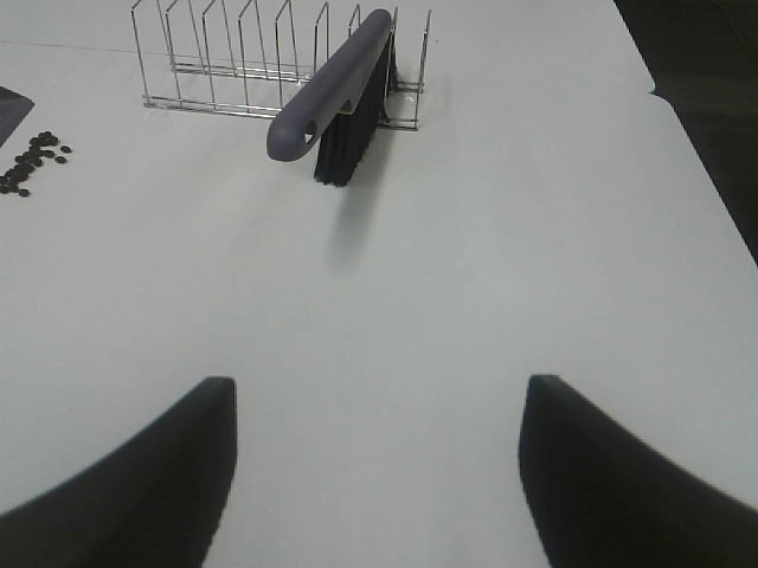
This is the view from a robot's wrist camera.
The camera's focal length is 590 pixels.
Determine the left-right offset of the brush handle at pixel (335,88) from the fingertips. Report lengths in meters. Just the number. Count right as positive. -0.026
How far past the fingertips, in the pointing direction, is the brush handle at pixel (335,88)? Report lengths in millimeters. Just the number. 379
